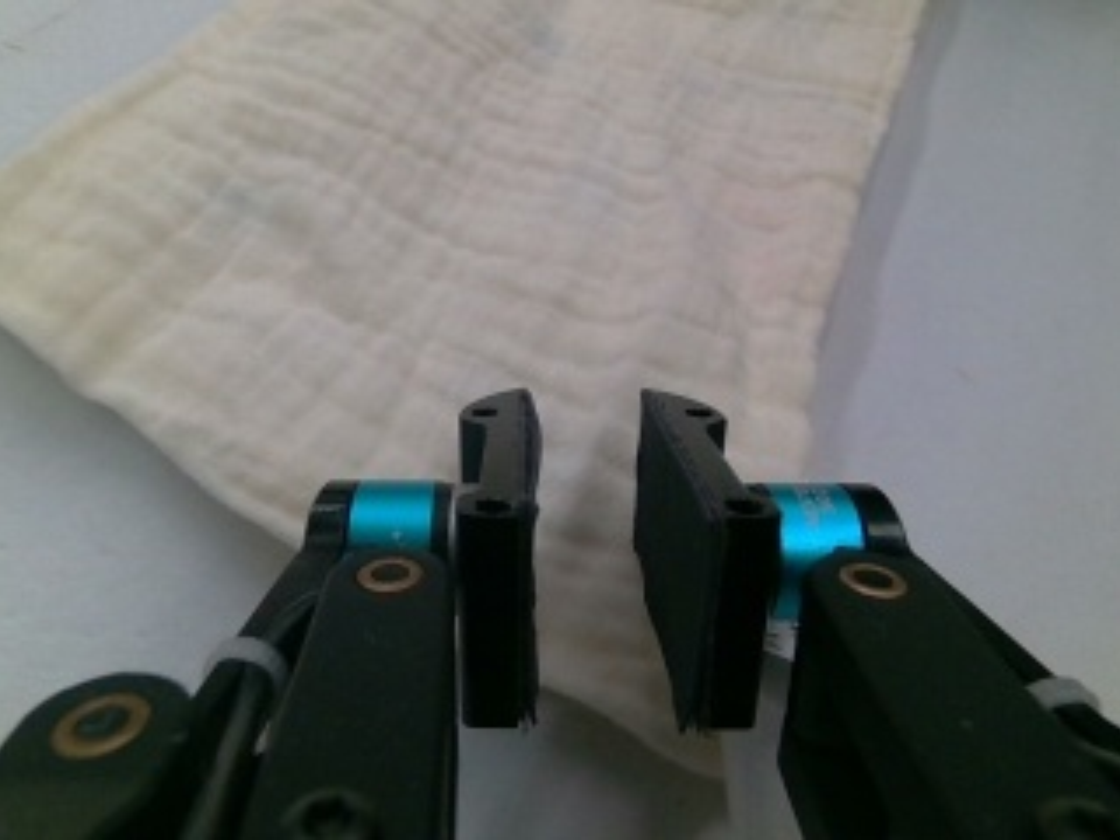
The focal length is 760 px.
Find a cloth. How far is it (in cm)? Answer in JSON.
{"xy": [414, 204], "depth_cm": 14.4}
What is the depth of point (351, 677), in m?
0.057
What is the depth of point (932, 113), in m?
0.189
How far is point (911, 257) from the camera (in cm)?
16.1
